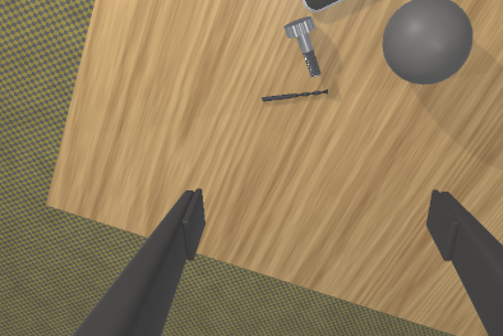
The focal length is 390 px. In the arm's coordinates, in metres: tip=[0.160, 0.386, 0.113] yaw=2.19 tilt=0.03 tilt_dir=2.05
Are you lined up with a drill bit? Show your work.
Drill bit: pixel (292, 95)
Where the gripper would land: (295, 68)
Gap right in the image ≈ -0.002 m
Gap up in the image ≈ -0.023 m
Image right, in the arm's axes = (cos(yaw), sin(yaw)) = (cos(2.19), sin(2.19)) = (-0.580, 0.814)
Image up, in the arm's axes = (-sin(yaw), cos(yaw)) = (-0.814, -0.580)
Move = gap right · image right + gap up · image up = -0.002 · (-0.580, 0.814) + (-0.023) · (-0.814, -0.580) = (0.020, 0.012) m
Target = tip + move = (0.160, 0.386) + (0.020, 0.012) = (0.180, 0.398) m
Distance to move = √(0.020² + 0.012²) = 0.023 m
Lined up (within 0.02 m)? 0.023 ≥ 0.02, so no
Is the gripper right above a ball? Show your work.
Ball: pixel (428, 40)
Where the gripper would land: (295, 68)
Gap right in the image ≈ 0.090 m
Gap up in the image ≈ 0.037 m
Image right, in the arm's axes = (cos(yaw), sin(yaw)) = (cos(2.19), sin(2.19)) = (-0.580, 0.814)
Image up, in the arm's axes = (-sin(yaw), cos(yaw)) = (-0.814, -0.580)
Move = gap right · image right + gap up · image up = 0.090 · (-0.580, 0.814) + 0.037 · (-0.814, -0.580) = (-0.082, 0.052) m
Target = tip + move = (0.160, 0.386) + (-0.082, 0.052) = (0.078, 0.438) m
Distance to move = √((-0.082)² + 0.052²) = 0.097 m
Lined up (within 0.02 m)? 0.097 ≥ 0.02, so no
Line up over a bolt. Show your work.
Bolt: pixel (304, 41)
Where the gripper would land: (295, 68)
Gap right in the image ≈ 0.007 m
Gap up in the image ≈ 0.027 m
Image right, in the arm's axes = (cos(yaw), sin(yaw)) = (cos(2.19), sin(2.19)) = (-0.580, 0.814)
Image up, in the arm's axes = (-sin(yaw), cos(yaw)) = (-0.814, -0.580)
Move = gap right · image right + gap up · image up = 0.007 · (-0.580, 0.814) + 0.027 · (-0.814, -0.580) = (-0.026, -0.010) m
Target = tip + move = (0.160, 0.386) + (-0.026, -0.010) = (0.134, 0.376) m
Distance to move = √((-0.026)² + (-0.010)²) = 0.028 m
Lined up before moving (within 0.02 m)? 0.028 ≥ 0.02, so no
